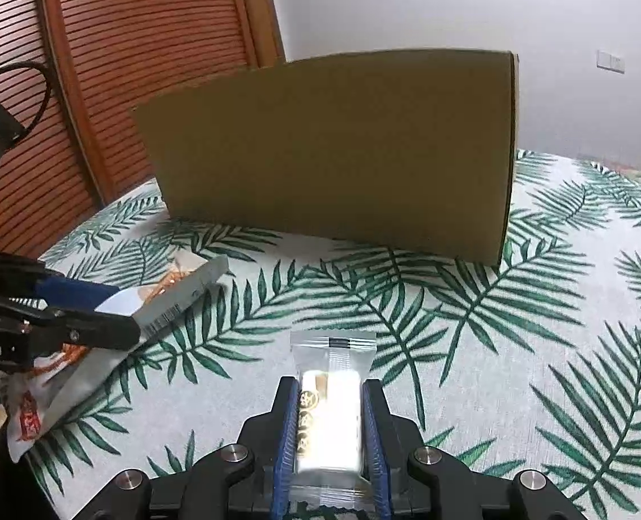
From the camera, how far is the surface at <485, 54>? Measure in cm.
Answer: 12.8 centimetres
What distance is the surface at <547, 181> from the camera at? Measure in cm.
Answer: 28.8 centimetres
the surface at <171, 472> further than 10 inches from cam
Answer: No
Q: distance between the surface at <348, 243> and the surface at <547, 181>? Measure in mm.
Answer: 223 millimetres
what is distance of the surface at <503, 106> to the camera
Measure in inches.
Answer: 5.4 inches
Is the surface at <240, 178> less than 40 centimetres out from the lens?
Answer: Yes
